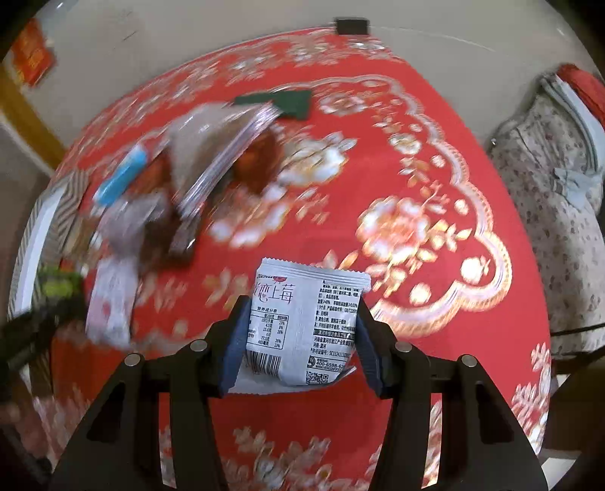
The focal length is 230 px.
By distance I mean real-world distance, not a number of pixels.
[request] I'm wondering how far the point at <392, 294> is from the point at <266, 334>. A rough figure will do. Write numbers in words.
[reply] Seventy-five millimetres
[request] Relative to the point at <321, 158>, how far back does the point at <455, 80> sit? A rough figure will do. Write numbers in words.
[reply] Two hundred eighty-seven millimetres
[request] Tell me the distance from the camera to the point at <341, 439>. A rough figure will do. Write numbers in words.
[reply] Ninety-seven millimetres
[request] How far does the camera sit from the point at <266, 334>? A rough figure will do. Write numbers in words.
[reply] Ninety-eight millimetres
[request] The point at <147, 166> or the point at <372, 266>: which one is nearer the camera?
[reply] The point at <372, 266>
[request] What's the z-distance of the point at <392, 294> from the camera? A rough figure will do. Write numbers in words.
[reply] One hundred twenty-six millimetres
